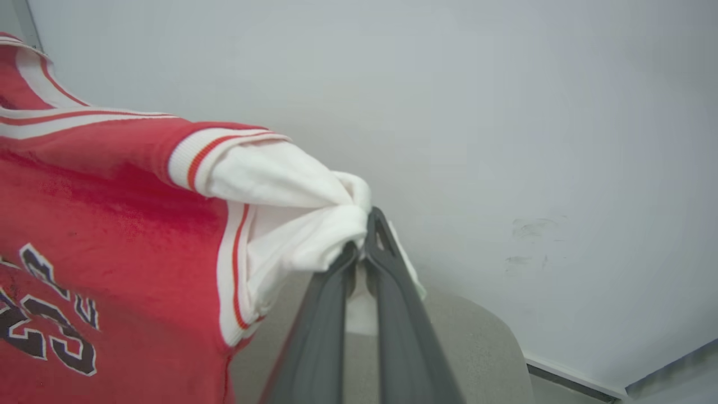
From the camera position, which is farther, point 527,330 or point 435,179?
point 527,330

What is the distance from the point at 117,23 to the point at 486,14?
815 millimetres

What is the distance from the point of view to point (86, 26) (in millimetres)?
651

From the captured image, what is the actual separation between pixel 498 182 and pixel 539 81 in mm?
196

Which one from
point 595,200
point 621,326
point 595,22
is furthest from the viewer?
point 621,326

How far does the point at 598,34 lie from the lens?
0.41 meters

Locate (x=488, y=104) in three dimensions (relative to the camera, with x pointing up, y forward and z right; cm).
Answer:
(17.4, 50.0, 24.3)

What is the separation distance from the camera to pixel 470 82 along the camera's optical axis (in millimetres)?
491

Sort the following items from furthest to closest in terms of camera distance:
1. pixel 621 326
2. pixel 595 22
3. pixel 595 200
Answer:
pixel 621 326, pixel 595 200, pixel 595 22

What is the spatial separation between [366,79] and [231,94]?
0.32m

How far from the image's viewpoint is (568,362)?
744 millimetres

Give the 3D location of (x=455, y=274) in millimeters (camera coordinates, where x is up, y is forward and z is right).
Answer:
(-195, 703, 253)

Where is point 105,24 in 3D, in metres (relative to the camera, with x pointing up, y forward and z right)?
(0.426, 0.632, -0.614)

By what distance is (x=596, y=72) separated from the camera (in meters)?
0.43

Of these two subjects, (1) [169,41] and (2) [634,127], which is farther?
(1) [169,41]

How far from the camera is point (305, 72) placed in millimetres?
563

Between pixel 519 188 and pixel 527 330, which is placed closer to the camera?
pixel 519 188

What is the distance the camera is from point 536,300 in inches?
26.48

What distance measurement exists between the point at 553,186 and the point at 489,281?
28.3 centimetres

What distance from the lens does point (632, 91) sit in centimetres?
43.0

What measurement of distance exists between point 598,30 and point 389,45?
0.33 m

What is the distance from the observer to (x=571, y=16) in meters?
0.41

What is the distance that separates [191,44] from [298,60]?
264 millimetres
